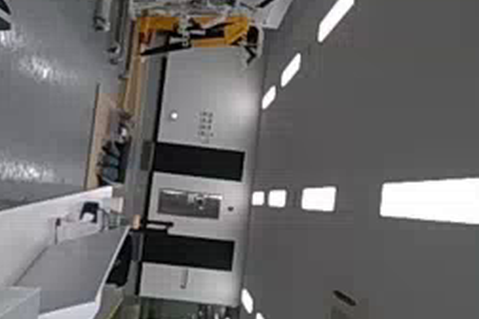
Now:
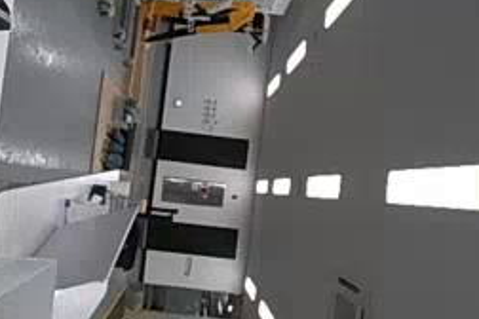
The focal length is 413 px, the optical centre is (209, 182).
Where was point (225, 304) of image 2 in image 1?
[222, 317]
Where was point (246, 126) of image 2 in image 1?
[241, 138]
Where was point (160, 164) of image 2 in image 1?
[156, 176]
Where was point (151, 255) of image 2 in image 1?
[146, 268]
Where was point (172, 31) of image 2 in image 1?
[167, 44]
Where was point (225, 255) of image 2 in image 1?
[221, 267]
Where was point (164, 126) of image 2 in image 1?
[160, 138]
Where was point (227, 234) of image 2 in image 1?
[223, 246]
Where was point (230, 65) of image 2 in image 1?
[226, 78]
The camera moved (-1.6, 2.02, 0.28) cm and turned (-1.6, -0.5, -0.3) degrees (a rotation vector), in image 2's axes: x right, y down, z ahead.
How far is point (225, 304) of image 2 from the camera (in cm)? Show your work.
In image 1: (222, 317)
Lens distortion: small
Without the rotation = (222, 317) rotated by (1.6, 0.5, 0.3) degrees = (225, 304)
Shift in x = 225 - 225 = 0 px, too small to triangulate
Depth by eye ≈ 820.9 cm
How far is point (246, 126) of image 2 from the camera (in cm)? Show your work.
In image 1: (241, 138)
Lens distortion: small
Without the rotation = (241, 138) rotated by (1.6, 0.5, 0.3) degrees = (245, 126)
Shift in x = 245 - 246 = -1 px, too small to triangulate
Depth by eye ≈ 816.1 cm
